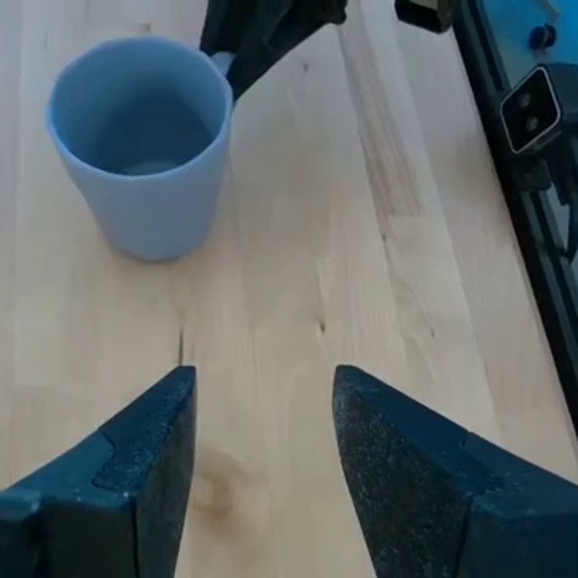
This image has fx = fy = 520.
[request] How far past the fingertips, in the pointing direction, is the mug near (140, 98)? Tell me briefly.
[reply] Roughly 211 mm ahead of the tips.
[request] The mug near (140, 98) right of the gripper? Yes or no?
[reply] No.
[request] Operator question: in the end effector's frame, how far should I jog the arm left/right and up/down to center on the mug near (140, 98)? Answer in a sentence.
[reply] Go 52 mm left and 59 mm up.
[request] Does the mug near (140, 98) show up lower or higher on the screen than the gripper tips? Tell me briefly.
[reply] The mug near (140, 98) is higher in the picture.
